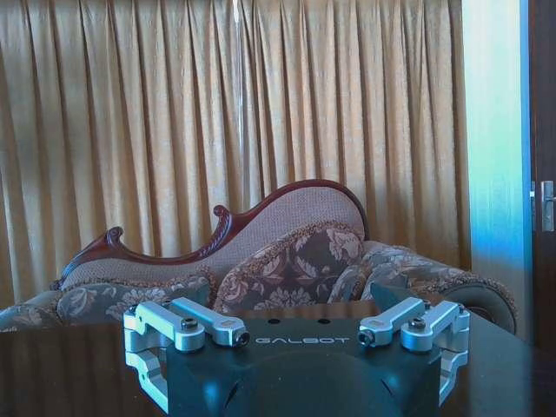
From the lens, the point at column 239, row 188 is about 2.381m away.
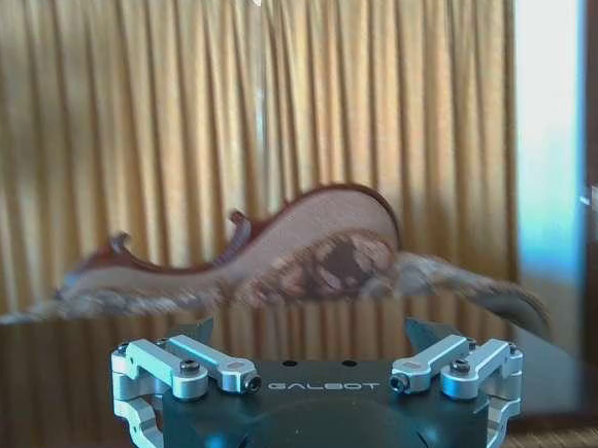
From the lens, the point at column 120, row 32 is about 2.397m away.
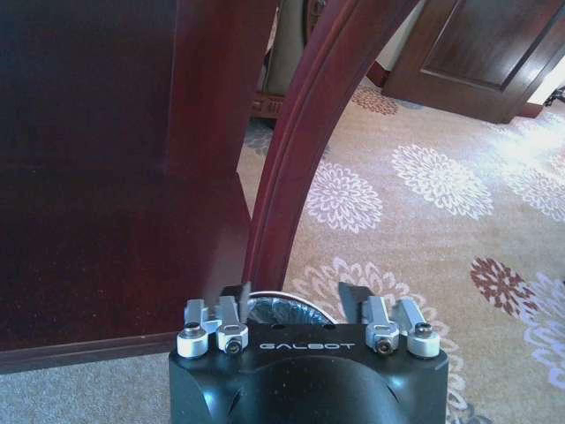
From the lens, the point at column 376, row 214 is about 1.111m away.
